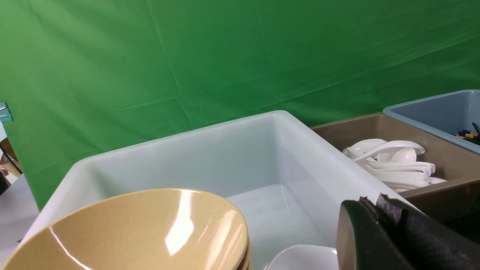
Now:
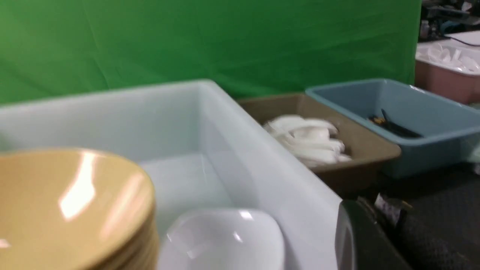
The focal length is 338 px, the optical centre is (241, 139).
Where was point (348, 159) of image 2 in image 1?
[441, 180]
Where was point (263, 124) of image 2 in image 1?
[342, 150]
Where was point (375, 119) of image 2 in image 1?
[467, 134]
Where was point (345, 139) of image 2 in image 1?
[435, 159]
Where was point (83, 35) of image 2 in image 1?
[167, 83]
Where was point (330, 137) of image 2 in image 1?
[418, 158]
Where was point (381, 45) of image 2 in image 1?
[462, 54]
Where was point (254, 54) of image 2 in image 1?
[324, 80]
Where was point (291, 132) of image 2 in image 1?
[372, 155]
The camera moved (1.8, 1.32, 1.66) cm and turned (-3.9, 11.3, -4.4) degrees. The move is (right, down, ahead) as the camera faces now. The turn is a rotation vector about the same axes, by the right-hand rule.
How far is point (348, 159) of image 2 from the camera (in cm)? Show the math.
Same point in image 1: (441, 180)
Lens distortion: small
Corrected for the turn = (441, 180) rotated by (3.9, -11.3, 4.4) degrees = (356, 166)
Disparity in x = 356 - 348 = 8 px, too small to triangulate
Estimated depth ≈ 56.1 cm
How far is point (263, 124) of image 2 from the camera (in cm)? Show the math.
Same point in image 1: (342, 150)
Lens distortion: small
Corrected for the turn = (342, 150) rotated by (3.9, -11.3, 4.4) degrees = (272, 132)
Disparity in x = 272 - 263 = 9 px, too small to triangulate
Estimated depth ≈ 73.9 cm
